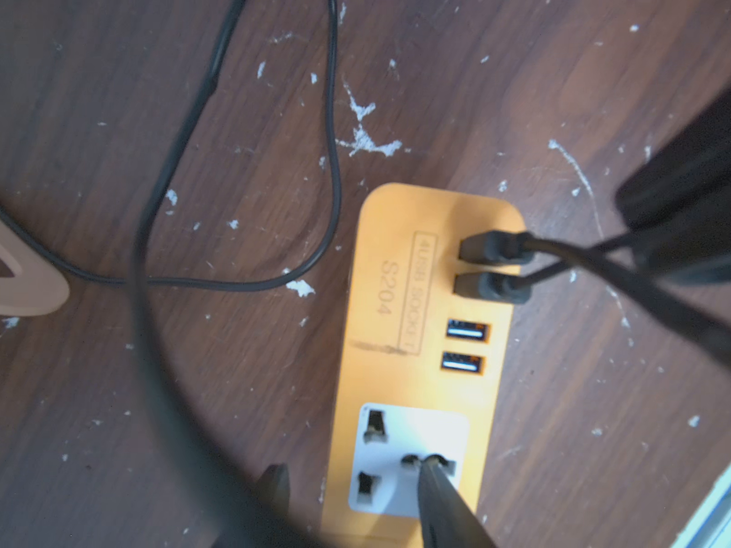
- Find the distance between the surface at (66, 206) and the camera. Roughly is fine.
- 12 cm
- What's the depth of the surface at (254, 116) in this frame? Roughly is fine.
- 13 cm
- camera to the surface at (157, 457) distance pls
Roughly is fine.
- 12 cm
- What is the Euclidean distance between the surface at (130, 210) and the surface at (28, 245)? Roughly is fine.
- 4 cm
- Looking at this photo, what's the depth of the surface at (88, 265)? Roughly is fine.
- 12 cm
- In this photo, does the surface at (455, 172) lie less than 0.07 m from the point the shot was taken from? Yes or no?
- No
